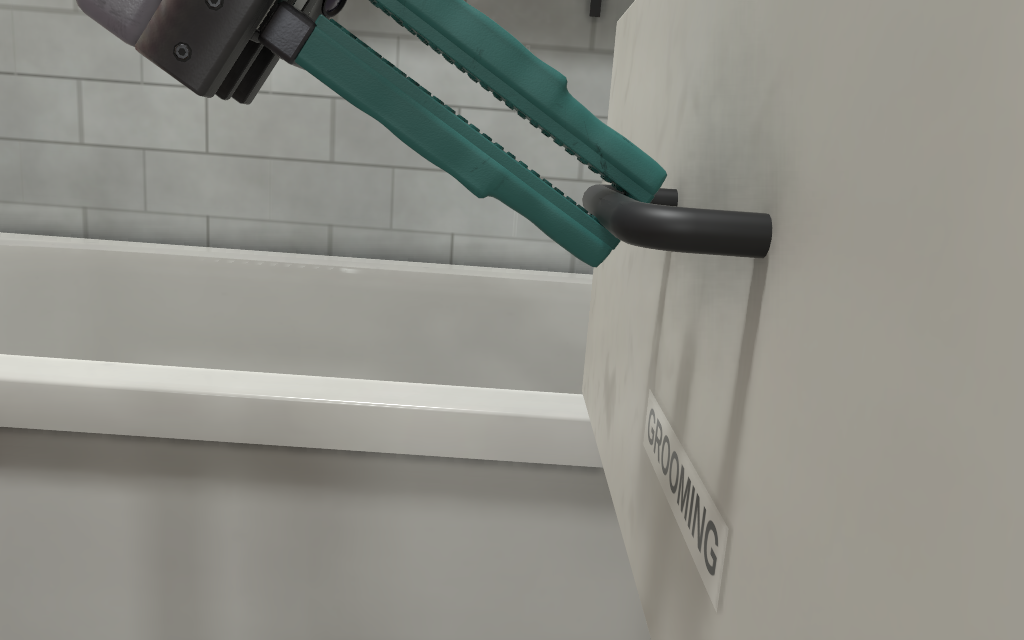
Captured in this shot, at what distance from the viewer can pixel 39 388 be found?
1.962 ft

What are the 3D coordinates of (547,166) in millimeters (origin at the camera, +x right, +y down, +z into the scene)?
(57, -247, 1274)

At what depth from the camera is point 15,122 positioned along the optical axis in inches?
49.63

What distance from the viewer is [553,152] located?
49.96 inches

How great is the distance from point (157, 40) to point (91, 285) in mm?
1177

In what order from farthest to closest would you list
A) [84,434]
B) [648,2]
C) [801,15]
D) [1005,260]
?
[84,434]
[648,2]
[801,15]
[1005,260]

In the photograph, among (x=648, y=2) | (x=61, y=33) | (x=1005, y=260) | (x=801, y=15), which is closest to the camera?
(x=1005, y=260)

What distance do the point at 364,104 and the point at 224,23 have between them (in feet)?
0.127

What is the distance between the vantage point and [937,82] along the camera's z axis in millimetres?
107

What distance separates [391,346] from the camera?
1256 mm

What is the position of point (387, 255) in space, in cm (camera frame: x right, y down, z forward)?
(-20.5, -10.6, 130.5)

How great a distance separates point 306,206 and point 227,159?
0.472ft

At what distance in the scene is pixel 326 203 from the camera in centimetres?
128.7

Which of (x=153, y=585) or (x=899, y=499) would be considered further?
(x=153, y=585)

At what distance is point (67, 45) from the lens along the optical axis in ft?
4.053

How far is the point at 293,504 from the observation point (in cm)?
63.1

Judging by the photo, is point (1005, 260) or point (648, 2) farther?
point (648, 2)

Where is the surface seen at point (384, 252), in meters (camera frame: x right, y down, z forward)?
(-0.210, -0.111, 1.304)

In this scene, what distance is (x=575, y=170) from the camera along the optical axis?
127.5 cm

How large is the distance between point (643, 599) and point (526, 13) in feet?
3.627

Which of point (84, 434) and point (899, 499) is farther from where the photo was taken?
point (84, 434)

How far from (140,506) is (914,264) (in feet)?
2.126

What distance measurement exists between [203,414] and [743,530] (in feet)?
1.687
